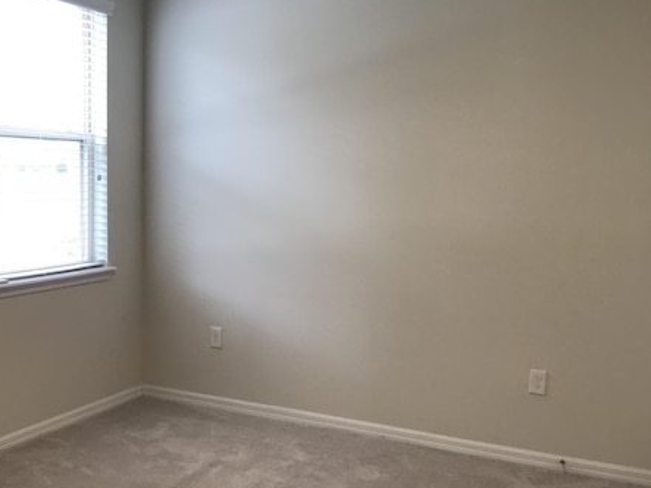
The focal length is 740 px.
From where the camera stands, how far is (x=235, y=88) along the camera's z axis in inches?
162

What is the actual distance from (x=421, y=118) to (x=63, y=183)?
1895 mm

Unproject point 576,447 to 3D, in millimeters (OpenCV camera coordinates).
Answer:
(1201, 972, 3474)

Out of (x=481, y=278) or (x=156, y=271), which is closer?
(x=481, y=278)

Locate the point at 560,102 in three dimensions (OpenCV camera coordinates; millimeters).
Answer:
(1084, -653, 3394)

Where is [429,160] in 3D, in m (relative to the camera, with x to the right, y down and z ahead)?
(0.52, -0.41, 3.67)

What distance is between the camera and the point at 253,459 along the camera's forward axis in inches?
139

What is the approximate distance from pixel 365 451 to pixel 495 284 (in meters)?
1.06

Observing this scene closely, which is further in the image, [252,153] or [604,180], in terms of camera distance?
[252,153]

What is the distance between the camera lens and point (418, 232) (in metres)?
3.72

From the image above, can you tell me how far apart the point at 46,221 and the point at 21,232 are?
17cm

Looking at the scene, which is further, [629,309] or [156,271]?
[156,271]

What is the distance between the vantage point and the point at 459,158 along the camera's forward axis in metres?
3.61

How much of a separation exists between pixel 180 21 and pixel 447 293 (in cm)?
215

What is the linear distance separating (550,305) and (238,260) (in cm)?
173

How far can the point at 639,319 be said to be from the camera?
10.9 ft

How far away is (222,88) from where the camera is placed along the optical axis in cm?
414

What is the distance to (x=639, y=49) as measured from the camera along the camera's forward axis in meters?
3.24

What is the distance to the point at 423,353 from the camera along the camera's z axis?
148 inches

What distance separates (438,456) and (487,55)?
1966 mm

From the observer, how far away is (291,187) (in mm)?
4005
